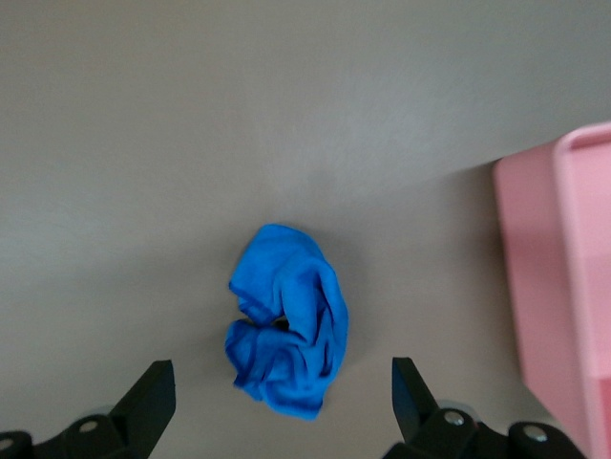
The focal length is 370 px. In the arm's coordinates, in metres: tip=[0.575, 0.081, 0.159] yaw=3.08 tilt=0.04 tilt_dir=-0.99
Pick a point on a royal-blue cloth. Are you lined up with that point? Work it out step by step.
Royal-blue cloth: pixel (283, 279)
Where the gripper would land: (295, 296)
Gap right in the image ≈ -0.011 m
Gap up in the image ≈ 0.011 m
Image right, in the arm's axes = (cos(yaw), sin(yaw)) = (cos(3.08), sin(3.08)) = (-0.998, 0.062)
Image up, in the arm's axes = (-sin(yaw), cos(yaw)) = (-0.062, -0.998)
Move = gap right * image right + gap up * image up = -0.011 * (-0.998, 0.062) + 0.011 * (-0.062, -0.998) = (0.010, -0.012) m
New position = tip + move = (0.575, 0.081) + (0.010, -0.012) = (0.585, 0.069) m
Distance to move = sqrt(0.010^2 + (-0.012)^2) = 0.016 m
Lined up (within 0.02 m)? 0.016 < 0.02, so yes
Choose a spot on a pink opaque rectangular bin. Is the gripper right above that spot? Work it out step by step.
Pink opaque rectangular bin: pixel (552, 185)
Where the gripper would land: (295, 296)
Gap right in the image ≈ 0.169 m
Gap up in the image ≈ 0.081 m
Image right, in the arm's axes = (cos(yaw), sin(yaw)) = (cos(3.08), sin(3.08)) = (-0.998, 0.062)
Image up, in the arm's axes = (-sin(yaw), cos(yaw)) = (-0.062, -0.998)
Move = gap right * image right + gap up * image up = 0.169 * (-0.998, 0.062) + 0.081 * (-0.062, -0.998) = (-0.174, -0.070) m
New position = tip + move = (0.575, 0.081) + (-0.174, -0.070) = (0.401, 0.011) m
Distance to move = sqrt((-0.174)^2 + (-0.070)^2) = 0.188 m
Lined up (within 0.02 m)? 0.188 >= 0.02, so no
